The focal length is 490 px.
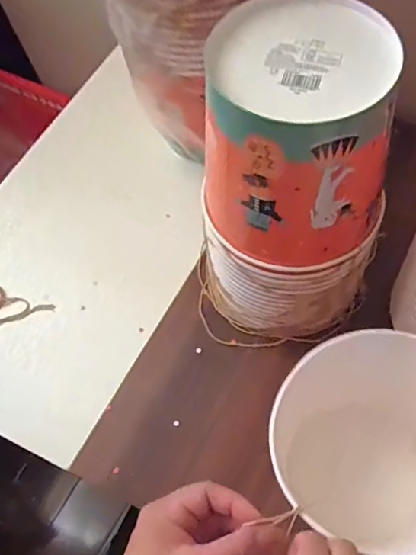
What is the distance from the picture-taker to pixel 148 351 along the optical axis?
1.716 ft

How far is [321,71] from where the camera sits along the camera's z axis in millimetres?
361

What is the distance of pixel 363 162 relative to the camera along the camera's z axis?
1.182ft

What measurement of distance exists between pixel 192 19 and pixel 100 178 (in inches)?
9.79

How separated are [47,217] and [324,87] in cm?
39.5

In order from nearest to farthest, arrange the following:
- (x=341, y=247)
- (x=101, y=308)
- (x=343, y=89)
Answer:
(x=343, y=89) → (x=341, y=247) → (x=101, y=308)

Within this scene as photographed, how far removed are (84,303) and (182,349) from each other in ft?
0.417

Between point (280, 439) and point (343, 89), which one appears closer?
point (343, 89)

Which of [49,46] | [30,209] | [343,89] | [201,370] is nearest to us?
[343,89]

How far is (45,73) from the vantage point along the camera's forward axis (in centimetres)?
122.5

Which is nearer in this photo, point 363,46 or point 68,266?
point 363,46

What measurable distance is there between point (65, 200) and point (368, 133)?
41.5 cm

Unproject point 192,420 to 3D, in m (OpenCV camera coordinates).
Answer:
(-0.016, 0.147, 0.480)

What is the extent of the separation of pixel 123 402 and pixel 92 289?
5.72 inches

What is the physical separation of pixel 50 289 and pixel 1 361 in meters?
0.098

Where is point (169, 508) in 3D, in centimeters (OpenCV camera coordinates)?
(-2.5, 14.7, 29.1)

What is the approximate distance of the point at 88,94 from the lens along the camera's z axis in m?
0.760

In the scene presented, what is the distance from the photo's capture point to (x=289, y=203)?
0.368 meters

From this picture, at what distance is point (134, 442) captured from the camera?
46.7cm

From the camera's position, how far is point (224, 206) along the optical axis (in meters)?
0.412

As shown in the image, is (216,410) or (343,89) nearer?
(343,89)

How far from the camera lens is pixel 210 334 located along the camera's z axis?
0.523 meters

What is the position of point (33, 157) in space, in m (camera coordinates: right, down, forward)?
(-0.220, -0.143, 0.686)
